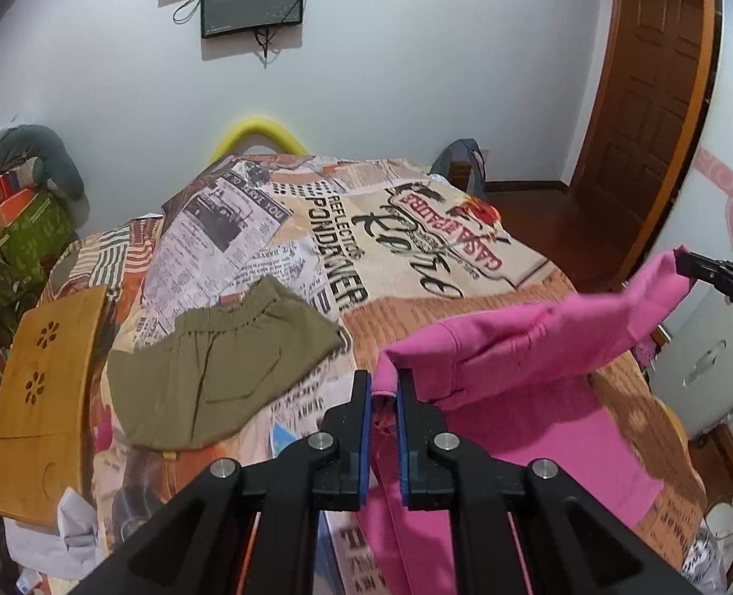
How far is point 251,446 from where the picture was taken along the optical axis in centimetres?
28.4

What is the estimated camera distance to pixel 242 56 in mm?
936

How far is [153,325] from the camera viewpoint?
1.435ft

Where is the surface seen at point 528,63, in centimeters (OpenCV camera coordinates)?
(89.4, -133.9, 126.4)

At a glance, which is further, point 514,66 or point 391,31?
point 514,66

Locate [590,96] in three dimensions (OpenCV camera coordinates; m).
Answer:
(1.503, -1.393, 1.435)

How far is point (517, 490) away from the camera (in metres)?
0.062

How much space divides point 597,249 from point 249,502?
202.6cm

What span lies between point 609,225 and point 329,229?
2.063 metres

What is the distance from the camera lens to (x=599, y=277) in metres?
1.322

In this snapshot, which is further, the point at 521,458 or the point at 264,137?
the point at 264,137

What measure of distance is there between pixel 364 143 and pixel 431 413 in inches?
60.43

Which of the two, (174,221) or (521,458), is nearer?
(521,458)

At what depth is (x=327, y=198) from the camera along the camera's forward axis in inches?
24.29

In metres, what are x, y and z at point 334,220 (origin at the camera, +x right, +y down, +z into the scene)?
(-0.061, -0.145, 0.588)

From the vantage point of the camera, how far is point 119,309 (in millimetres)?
581

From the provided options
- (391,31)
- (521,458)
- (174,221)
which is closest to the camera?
(521,458)

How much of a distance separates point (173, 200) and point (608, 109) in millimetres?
2375

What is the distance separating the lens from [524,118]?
153.7 cm

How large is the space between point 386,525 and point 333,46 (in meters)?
1.490

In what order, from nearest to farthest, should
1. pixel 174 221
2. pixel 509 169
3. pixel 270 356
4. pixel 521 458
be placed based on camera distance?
pixel 521 458 < pixel 270 356 < pixel 174 221 < pixel 509 169

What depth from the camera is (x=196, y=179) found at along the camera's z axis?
2.032 ft

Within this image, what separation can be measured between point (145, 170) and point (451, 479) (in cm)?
157.1
